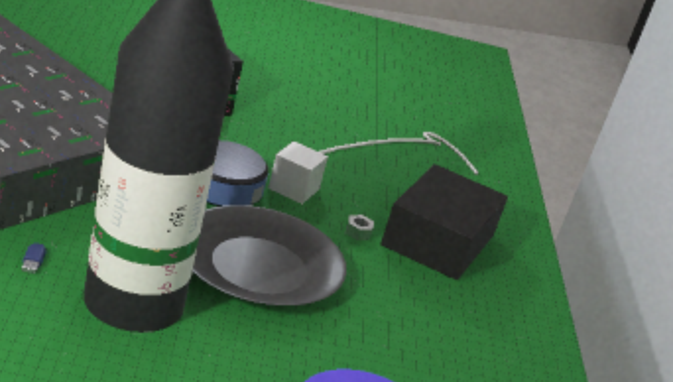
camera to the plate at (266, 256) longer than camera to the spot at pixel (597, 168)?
no

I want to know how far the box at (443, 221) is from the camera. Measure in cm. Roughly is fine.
114

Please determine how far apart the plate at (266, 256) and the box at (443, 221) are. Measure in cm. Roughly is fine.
18

